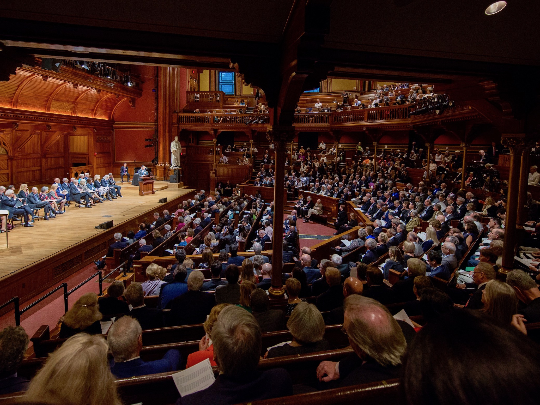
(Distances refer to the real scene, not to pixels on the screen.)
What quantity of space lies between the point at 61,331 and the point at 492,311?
3.35m

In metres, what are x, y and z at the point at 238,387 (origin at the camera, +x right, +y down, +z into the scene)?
(-0.13, 0.79, 1.51)

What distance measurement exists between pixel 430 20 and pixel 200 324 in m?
3.37

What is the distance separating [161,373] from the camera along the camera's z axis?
5.85 ft

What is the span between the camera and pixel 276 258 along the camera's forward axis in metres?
4.00

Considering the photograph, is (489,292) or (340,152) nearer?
(489,292)

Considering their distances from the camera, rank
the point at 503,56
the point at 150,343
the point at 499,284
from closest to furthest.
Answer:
1. the point at 499,284
2. the point at 150,343
3. the point at 503,56

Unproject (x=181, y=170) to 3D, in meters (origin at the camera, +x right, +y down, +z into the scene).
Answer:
(-4.69, -1.67, 18.67)

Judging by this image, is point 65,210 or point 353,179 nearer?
point 65,210

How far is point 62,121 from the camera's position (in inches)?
564

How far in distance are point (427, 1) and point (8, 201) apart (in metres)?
10.2

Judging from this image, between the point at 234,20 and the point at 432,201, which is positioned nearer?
the point at 234,20

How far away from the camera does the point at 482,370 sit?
628 millimetres

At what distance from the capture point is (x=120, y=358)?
204 centimetres

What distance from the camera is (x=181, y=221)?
34.0 feet

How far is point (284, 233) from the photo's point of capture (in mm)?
9424

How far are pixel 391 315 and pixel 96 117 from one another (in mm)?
18930

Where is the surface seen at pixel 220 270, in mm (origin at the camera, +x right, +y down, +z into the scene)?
(-677, 939, 4866)

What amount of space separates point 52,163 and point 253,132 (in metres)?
10.1

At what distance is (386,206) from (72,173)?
13769 millimetres

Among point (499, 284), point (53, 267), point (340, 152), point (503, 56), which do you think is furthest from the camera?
point (340, 152)

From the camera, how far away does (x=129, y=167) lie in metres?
19.7

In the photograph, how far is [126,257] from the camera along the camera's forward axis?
24.9 ft
